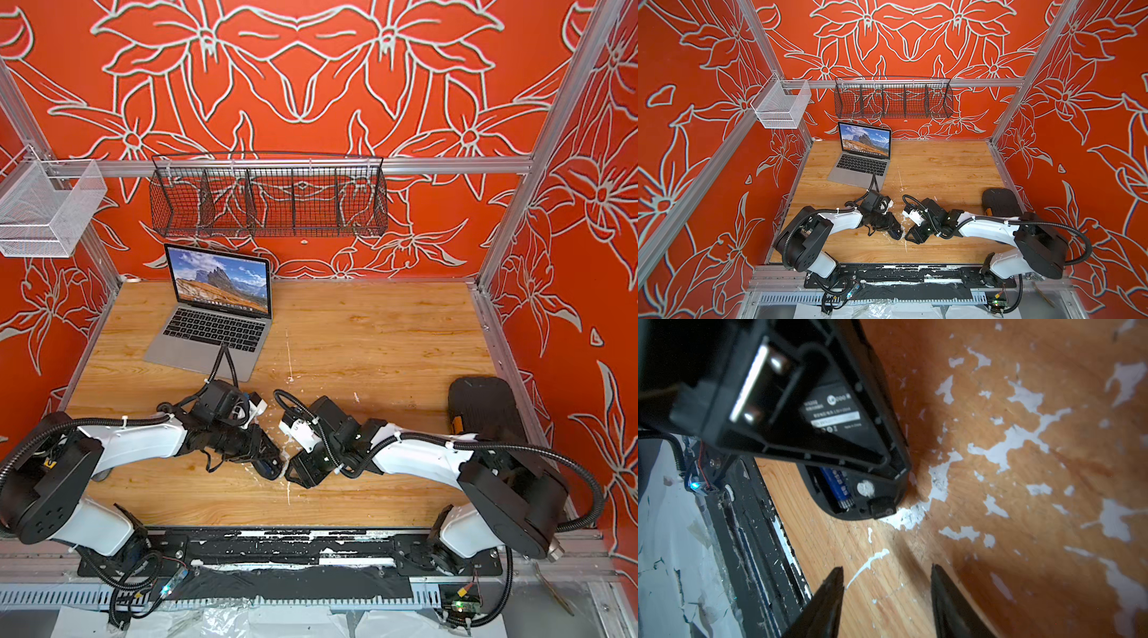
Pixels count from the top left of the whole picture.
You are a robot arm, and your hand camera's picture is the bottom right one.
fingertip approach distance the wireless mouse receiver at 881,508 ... 0.022 m
